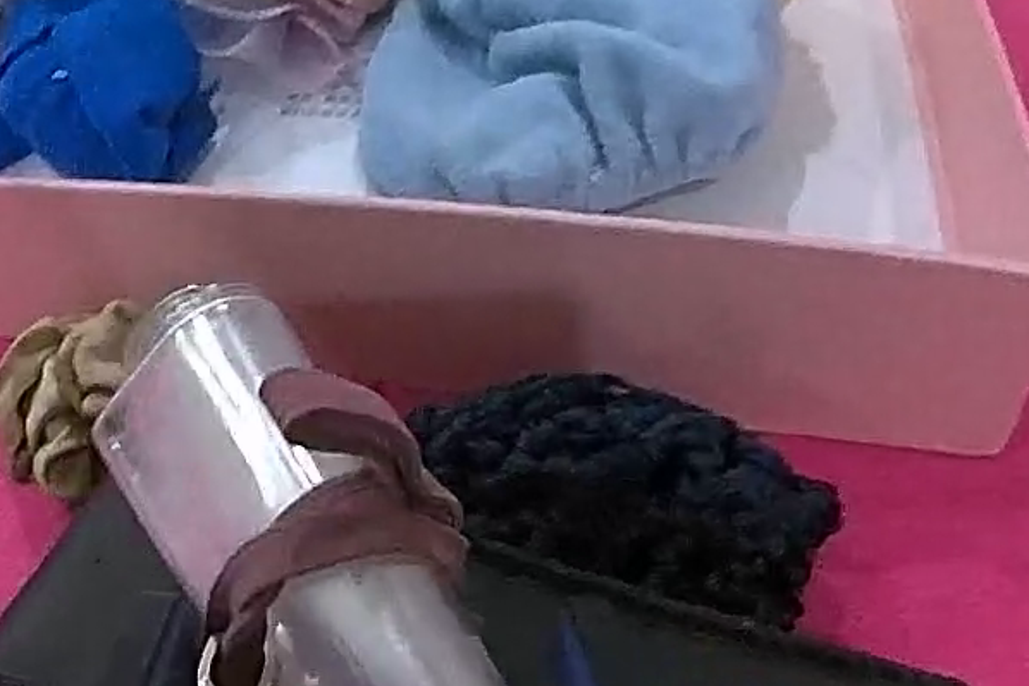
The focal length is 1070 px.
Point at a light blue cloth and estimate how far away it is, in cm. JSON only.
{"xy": [584, 62], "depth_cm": 22.1}
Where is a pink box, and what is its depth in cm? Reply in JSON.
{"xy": [979, 303], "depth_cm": 15.4}
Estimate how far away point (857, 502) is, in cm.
17.8
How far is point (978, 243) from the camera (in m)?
0.195
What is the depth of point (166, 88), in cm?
24.6
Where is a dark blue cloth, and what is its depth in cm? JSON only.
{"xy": [76, 88], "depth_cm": 24.3}
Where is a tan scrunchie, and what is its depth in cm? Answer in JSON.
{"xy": [50, 389], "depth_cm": 19.0}
